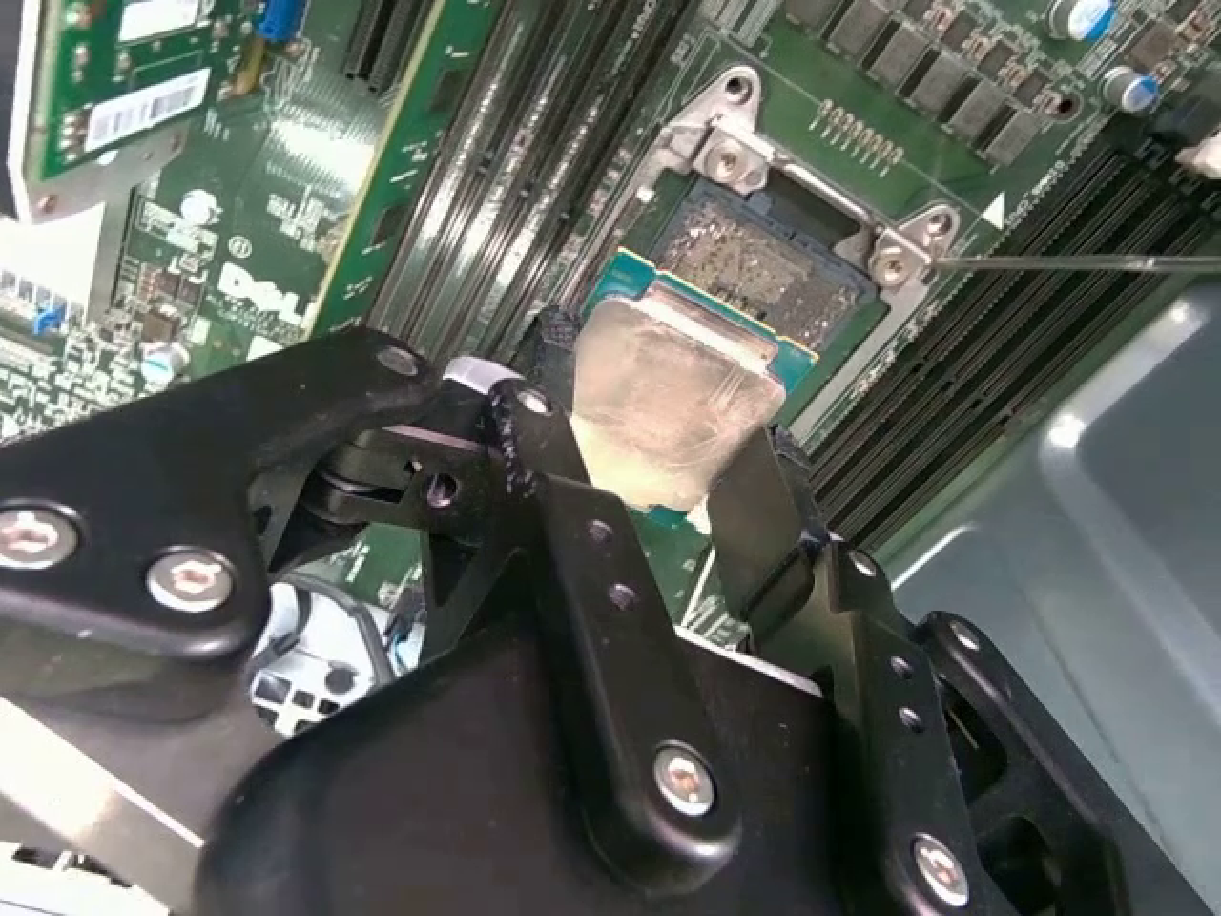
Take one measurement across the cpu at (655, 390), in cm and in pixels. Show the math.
True span ~ 3.8 cm
Endpoints: (576, 344), (742, 441)
Span in the image = sqrt((742 - 576)**2 + (441 - 344)**2) = 192 px
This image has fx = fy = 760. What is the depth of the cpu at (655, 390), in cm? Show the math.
Depth = focal length * true span / span in the image = 760 * 3.8 / 192 = 15.0 cm
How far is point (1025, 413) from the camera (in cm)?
20.0
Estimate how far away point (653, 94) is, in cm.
15.7
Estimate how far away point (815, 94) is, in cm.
15.6
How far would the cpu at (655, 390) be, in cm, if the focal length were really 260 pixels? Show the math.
Depth = focal length * true span / span in the image = 260 * 3.8 / 192 = 5.1 cm
